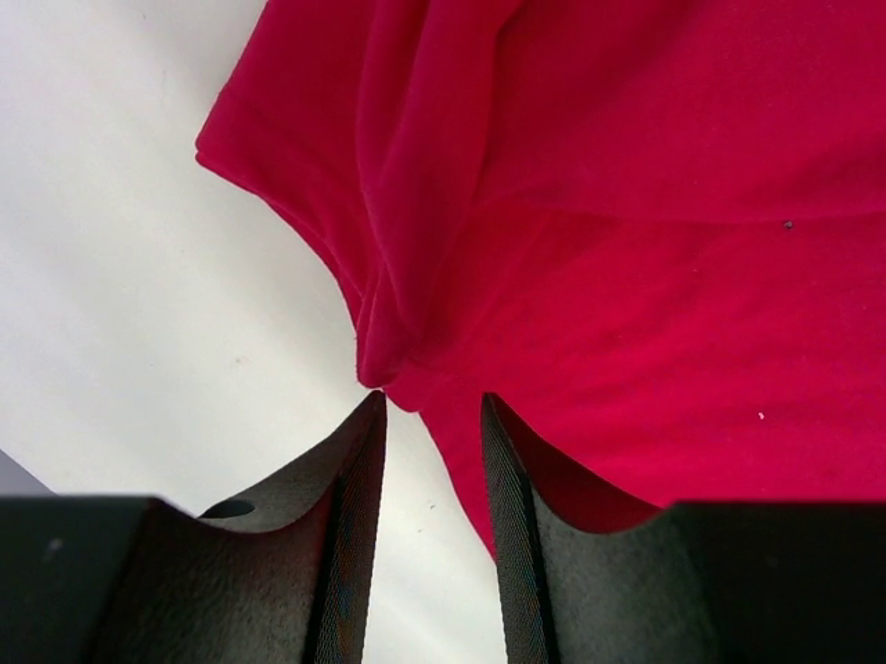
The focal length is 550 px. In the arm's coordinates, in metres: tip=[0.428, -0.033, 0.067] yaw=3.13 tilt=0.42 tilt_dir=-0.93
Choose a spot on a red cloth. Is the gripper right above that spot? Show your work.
Red cloth: at (598, 213)
Where the gripper would land: (466, 325)
Offset right in the picture ≈ 0.037 m
Offset up in the picture ≈ 0.043 m
Picture right, in the arm's axes = (cos(yaw), sin(yaw)) = (cos(3.13), sin(3.13)) = (-1.000, 0.012)
Picture up, in the arm's axes = (-sin(yaw), cos(yaw)) = (-0.012, -1.000)
Move = offset right × picture right + offset up × picture up = 0.037 × (-1.000, 0.012) + 0.043 × (-0.012, -1.000) = (-0.038, -0.043) m
Goal = tip + move = (0.428, -0.033) + (-0.038, -0.043) = (0.390, -0.076) m
Length of the move = √((-0.038)² + (-0.043)²) = 0.057 m
Lined up (within 0.02 m)? 0.057 ≥ 0.02, so no
